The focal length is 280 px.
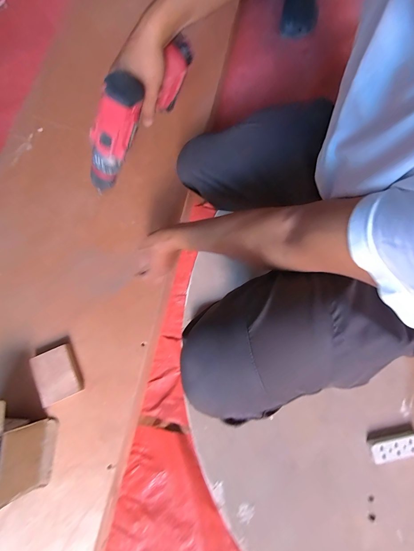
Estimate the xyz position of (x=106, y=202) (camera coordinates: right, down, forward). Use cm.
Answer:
(-23.4, -17.0, 64.2)

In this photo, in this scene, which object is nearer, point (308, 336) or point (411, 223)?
point (411, 223)

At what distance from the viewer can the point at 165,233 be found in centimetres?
45.3

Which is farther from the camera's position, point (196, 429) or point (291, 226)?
point (196, 429)

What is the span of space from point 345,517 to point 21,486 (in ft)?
2.14

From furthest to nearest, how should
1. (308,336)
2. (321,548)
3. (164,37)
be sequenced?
(321,548) → (164,37) → (308,336)

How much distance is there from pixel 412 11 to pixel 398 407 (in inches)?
29.09

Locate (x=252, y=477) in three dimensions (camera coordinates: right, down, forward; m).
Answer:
(0.102, 0.453, 0.617)

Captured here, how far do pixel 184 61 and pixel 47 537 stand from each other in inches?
33.93

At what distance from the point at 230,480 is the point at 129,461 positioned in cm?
23.4

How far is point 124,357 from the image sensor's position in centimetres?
58.2

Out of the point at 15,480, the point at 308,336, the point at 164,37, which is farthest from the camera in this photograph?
the point at 15,480

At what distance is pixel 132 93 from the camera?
1.143ft

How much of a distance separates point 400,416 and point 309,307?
58.9cm

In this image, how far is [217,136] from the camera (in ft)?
1.67

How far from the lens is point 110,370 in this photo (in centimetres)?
57.1

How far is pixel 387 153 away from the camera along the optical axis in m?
0.19

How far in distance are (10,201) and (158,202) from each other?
339 mm

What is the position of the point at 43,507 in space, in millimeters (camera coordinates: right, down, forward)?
(-311, 442, 523)

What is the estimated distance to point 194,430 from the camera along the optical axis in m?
0.63

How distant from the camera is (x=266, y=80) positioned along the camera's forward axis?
87.4cm

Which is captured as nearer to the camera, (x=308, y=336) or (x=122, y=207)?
(x=308, y=336)

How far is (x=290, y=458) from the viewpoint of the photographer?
63.5 cm
